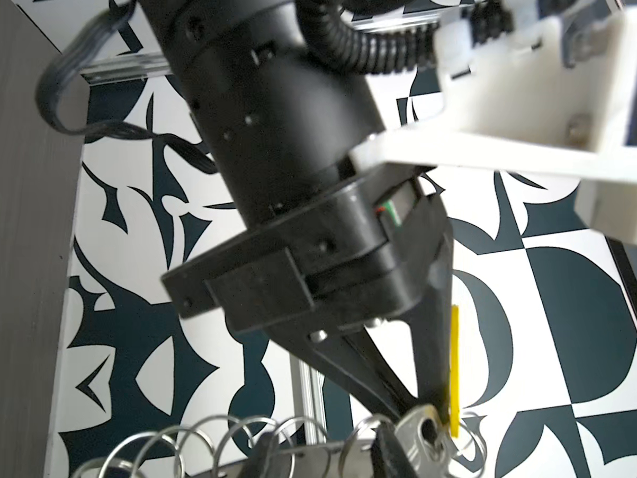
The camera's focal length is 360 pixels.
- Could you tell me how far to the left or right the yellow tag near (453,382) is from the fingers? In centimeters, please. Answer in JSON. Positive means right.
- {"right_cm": 4.5}
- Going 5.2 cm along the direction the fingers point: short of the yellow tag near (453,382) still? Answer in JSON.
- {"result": false}
